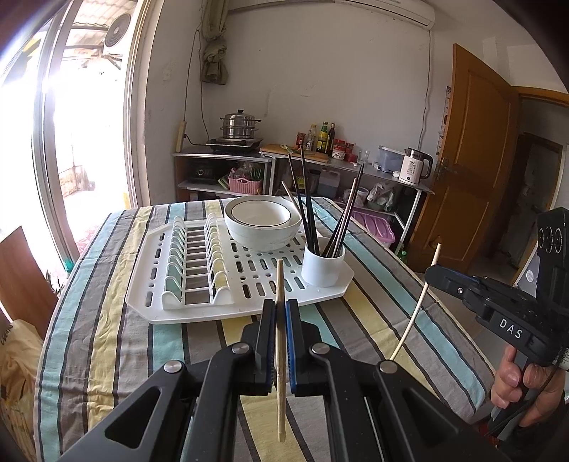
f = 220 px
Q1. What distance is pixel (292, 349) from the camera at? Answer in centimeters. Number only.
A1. 8.1

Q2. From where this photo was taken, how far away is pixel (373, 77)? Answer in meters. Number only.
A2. 1.211

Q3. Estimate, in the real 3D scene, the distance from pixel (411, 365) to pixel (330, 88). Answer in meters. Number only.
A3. 1.813

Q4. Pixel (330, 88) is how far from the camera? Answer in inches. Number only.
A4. 52.9

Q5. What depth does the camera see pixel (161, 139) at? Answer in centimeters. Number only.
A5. 116.6

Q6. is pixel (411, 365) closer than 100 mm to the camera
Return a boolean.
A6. false

